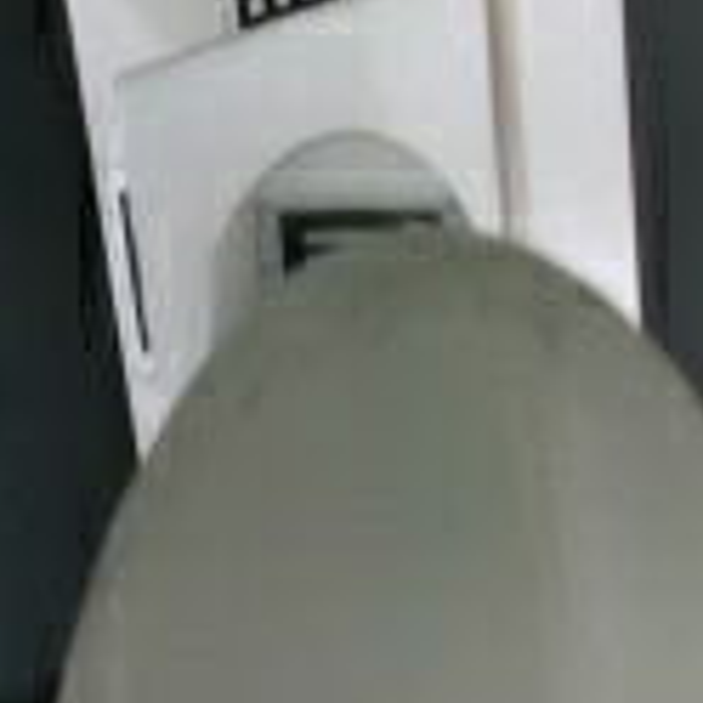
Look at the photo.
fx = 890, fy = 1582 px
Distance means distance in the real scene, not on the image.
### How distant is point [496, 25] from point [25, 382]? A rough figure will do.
5 inches

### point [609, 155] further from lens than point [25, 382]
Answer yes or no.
No

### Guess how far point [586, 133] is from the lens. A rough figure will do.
7 inches

